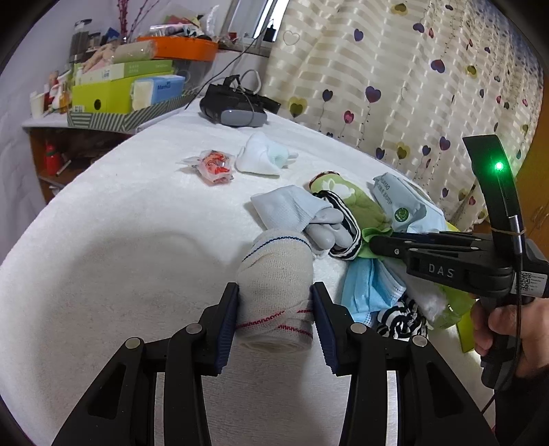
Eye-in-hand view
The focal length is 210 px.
Input: How much is the distance from point (279, 118) to point (206, 94) (cm)?
Output: around 22.5 centimeters
Input: Find the depth of point (435, 158). In cm, please.
Output: around 71.9 centimeters
Input: How far from the camera would you say point (279, 118) is (cm)?
Output: around 51.2 centimeters
Input: Which is farther away in this picture, point (206, 94) or point (220, 70)?
Output: point (220, 70)
Input: Quick check: how far is point (220, 70) from point (379, 377) (cm)?
Output: around 88.5 centimeters
Input: Estimate how far from the lens point (358, 98) is. In cm, please.
Output: around 60.5 centimeters
